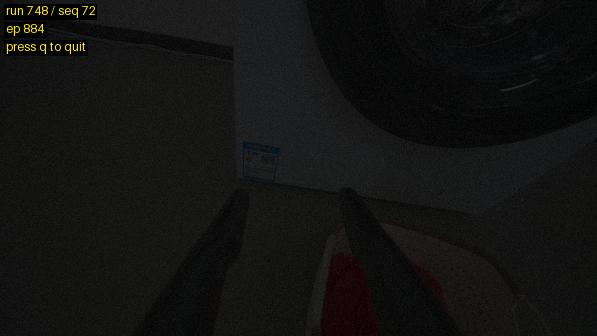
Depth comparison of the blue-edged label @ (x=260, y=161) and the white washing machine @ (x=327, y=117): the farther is the blue-edged label.
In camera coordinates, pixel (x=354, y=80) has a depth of 10.5 in.
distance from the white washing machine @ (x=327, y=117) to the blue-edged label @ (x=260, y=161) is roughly 6.4 in
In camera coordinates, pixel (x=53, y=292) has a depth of 12.9 in.
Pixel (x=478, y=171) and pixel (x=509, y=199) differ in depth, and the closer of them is pixel (x=478, y=171).
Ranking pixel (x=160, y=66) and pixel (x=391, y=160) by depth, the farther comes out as pixel (x=160, y=66).
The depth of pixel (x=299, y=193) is 19.9 in.
